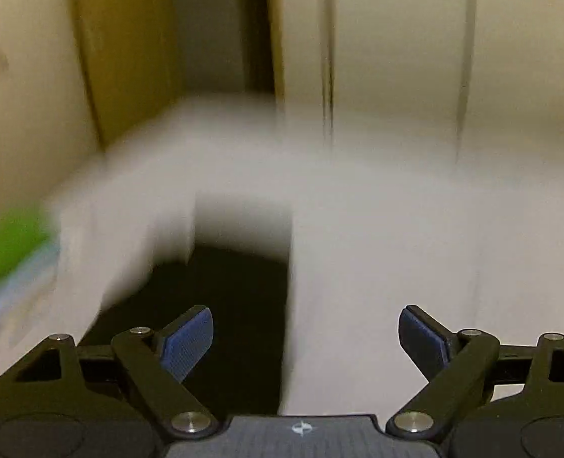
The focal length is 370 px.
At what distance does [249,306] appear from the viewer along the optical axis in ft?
2.42

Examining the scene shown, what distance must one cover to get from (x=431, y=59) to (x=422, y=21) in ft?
0.66

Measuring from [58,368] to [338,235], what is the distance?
0.84 metres

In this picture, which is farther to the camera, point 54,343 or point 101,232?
point 101,232

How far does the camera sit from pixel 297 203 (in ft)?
3.34

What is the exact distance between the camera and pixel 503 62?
57.35 inches

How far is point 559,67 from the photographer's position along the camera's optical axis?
4.335ft

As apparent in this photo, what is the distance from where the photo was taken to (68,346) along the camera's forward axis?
8.0 cm

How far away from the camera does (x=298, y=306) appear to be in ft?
2.38

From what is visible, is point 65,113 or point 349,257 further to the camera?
point 65,113

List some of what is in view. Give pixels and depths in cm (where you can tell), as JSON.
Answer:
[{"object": "dark doorway", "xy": [211, 2]}, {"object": "black garment", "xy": [231, 319], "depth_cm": 71.5}, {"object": "bed", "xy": [458, 249], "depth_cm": 76.5}]

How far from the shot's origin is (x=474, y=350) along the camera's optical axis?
0.264 ft

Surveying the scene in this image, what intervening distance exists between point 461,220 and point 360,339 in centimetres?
42.3

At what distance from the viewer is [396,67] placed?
67.62 inches

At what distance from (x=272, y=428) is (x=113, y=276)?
889 mm

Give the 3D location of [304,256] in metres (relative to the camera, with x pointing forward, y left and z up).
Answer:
(0.845, -0.052, -0.062)

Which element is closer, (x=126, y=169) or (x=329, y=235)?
(x=329, y=235)

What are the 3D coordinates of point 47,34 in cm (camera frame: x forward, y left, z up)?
(151.4, 129.2, 104.2)
